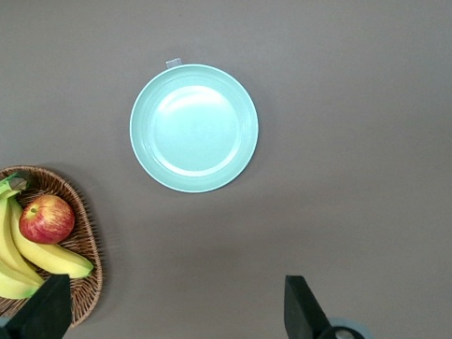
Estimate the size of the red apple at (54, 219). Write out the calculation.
Real span ≈ 7.8 cm
Edge pixels: (20, 219), (74, 219)
Apparent span = 74 - 20 = 54 px
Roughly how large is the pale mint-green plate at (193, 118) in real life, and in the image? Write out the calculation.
Real span ≈ 19.8 cm
Edge pixels: (130, 128), (258, 128)
Apparent span = 258 - 130 = 128 px
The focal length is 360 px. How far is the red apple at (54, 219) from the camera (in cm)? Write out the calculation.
Depth = focal length * real span / apparent span = 360 * 7.8 / 54 = 52.0 cm
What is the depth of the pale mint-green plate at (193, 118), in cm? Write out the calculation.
Depth = focal length * real span / apparent span = 360 * 19.8 / 128 = 55.7 cm
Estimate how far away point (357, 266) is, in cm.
57.9
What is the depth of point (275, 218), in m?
0.582
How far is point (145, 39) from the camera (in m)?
0.577
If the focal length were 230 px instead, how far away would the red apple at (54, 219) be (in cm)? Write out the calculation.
Depth = focal length * real span / apparent span = 230 * 7.8 / 54 = 33.2 cm
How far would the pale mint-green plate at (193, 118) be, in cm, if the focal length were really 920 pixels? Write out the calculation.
Depth = focal length * real span / apparent span = 920 * 19.8 / 128 = 142.3 cm
